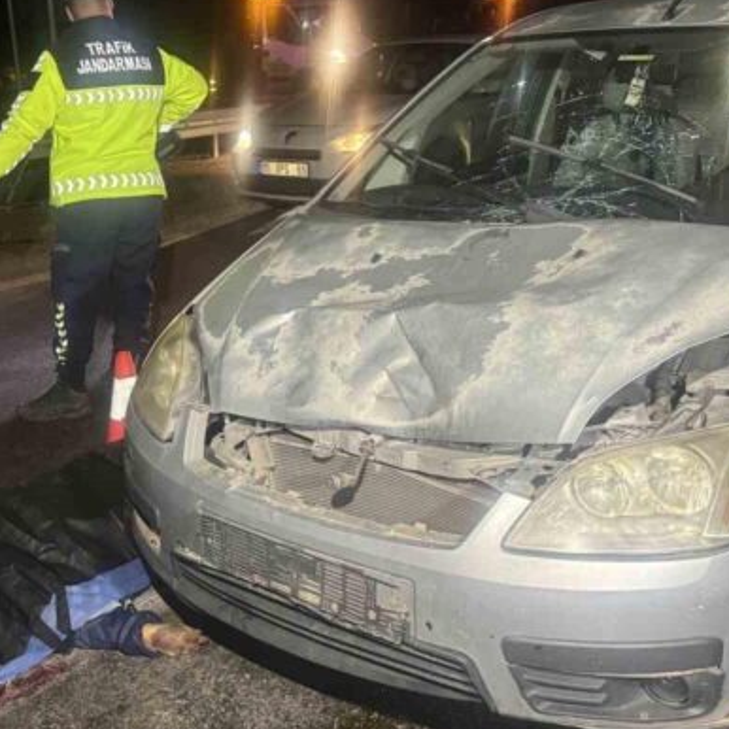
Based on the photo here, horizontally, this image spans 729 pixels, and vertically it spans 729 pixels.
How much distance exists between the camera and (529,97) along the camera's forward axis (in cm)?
380

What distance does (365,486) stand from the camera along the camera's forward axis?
2125 mm

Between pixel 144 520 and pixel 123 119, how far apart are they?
83.9 inches

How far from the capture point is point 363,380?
225 centimetres

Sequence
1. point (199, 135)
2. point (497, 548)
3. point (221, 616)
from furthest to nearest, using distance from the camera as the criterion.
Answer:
point (199, 135), point (221, 616), point (497, 548)

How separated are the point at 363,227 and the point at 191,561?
118 cm

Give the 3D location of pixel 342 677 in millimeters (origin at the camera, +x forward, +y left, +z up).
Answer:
(2232, 54, -726)

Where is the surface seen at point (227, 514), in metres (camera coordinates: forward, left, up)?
(2.18, 0.32, -0.35)

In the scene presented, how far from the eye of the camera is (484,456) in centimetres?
211

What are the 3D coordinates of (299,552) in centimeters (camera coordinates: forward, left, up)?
(208, 15, -41)

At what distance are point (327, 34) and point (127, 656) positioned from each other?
16213mm

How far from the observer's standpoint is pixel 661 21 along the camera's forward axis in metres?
3.35

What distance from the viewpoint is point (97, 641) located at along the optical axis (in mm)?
2668

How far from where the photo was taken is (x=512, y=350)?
2.20 meters

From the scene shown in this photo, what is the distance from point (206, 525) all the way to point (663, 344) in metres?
1.13

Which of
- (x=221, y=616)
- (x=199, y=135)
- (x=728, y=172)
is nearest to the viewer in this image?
(x=221, y=616)

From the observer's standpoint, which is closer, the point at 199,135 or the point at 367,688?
the point at 367,688

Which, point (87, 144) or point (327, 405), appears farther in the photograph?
point (87, 144)

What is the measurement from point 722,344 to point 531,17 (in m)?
2.02

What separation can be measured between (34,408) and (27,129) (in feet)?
4.26

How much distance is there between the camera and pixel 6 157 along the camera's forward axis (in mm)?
3793

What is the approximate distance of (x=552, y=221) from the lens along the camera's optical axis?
2.78 metres
